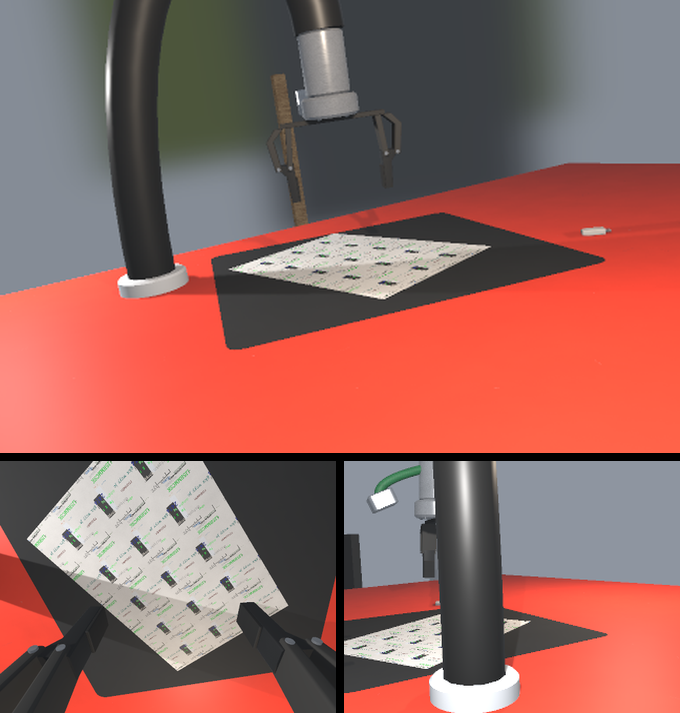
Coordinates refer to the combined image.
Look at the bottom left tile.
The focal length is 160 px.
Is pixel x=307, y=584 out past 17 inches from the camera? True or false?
false
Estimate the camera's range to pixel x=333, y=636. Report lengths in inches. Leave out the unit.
10.3
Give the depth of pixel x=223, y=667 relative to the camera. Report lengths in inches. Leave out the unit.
11.2
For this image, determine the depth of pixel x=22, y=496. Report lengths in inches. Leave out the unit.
6.9
